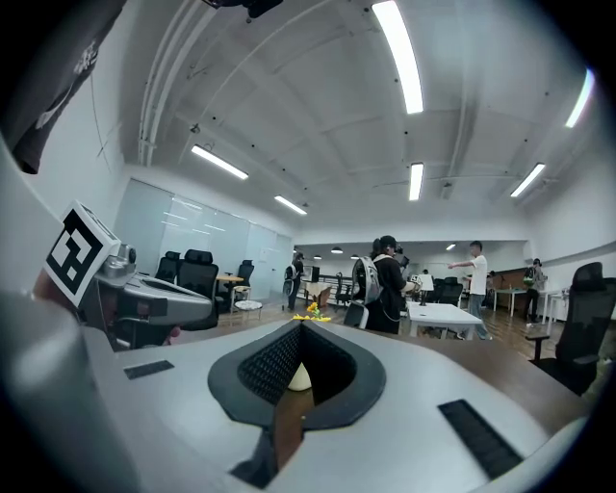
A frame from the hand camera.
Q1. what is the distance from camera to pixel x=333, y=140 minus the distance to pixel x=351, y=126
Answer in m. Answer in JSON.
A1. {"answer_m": 0.38}

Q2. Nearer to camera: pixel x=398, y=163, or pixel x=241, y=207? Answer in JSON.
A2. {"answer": "pixel x=398, y=163"}

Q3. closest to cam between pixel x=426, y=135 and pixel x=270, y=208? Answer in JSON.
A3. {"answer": "pixel x=426, y=135"}

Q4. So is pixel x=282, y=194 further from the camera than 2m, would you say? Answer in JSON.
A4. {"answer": true}

